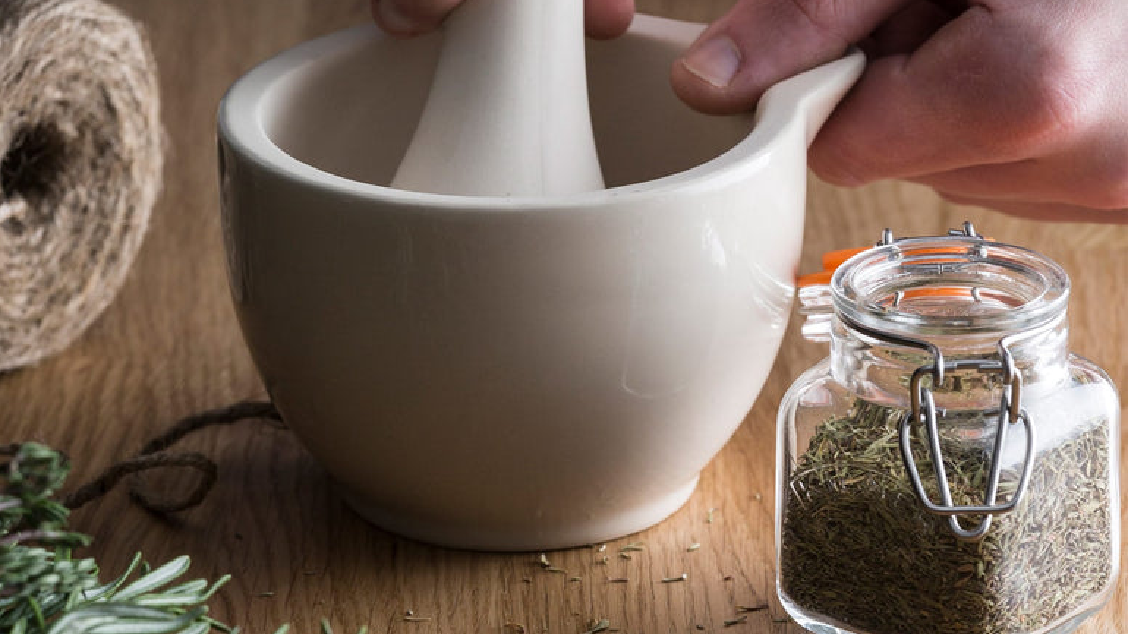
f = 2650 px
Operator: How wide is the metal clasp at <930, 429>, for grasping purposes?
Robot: 0.026 m
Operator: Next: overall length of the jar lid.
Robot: 0.049 m
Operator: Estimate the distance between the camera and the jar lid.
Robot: 0.548 m
